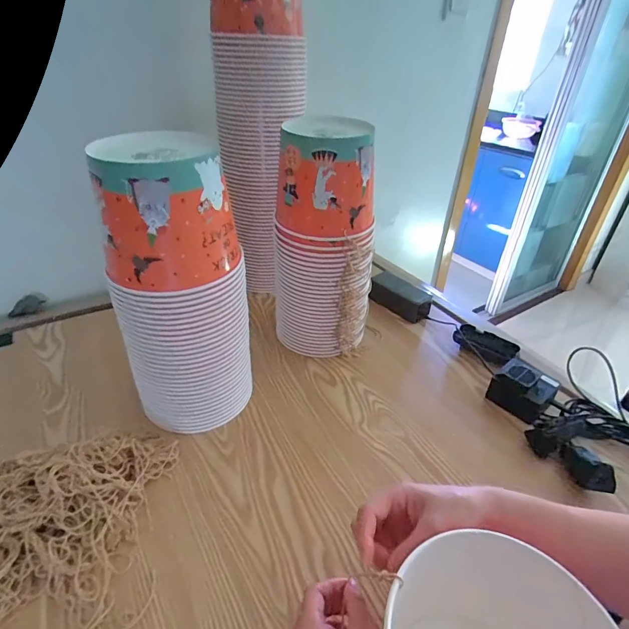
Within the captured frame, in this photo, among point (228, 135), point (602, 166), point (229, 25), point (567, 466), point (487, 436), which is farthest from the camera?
point (602, 166)

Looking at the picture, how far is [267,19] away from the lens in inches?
25.40

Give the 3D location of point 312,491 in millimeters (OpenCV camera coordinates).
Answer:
(-2, 221, 497)

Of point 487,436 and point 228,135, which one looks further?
point 228,135

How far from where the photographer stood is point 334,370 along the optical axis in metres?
0.673

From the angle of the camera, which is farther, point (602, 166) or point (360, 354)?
point (602, 166)

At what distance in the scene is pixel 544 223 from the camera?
2111mm

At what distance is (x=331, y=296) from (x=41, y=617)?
1.630 feet

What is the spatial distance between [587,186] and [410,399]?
6.742 ft

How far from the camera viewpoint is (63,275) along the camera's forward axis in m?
0.836

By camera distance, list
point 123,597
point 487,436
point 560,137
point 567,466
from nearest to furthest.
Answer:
point 123,597 → point 567,466 → point 487,436 → point 560,137

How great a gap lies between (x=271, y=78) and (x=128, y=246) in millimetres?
433

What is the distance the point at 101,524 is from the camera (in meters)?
0.431

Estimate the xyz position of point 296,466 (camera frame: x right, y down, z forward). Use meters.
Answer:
(-0.024, 0.201, 0.525)

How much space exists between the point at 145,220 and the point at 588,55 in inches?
74.51

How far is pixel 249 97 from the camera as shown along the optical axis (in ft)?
2.275

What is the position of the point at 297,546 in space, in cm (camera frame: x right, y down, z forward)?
(-1.9, 25.8, 44.1)

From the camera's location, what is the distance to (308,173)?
535 millimetres

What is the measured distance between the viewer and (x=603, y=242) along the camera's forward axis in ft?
7.725

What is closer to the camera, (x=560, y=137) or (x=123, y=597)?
(x=123, y=597)

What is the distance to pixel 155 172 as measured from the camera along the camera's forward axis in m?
0.371

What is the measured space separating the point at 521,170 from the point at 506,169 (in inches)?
3.93

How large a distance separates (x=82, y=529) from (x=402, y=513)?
34.2cm
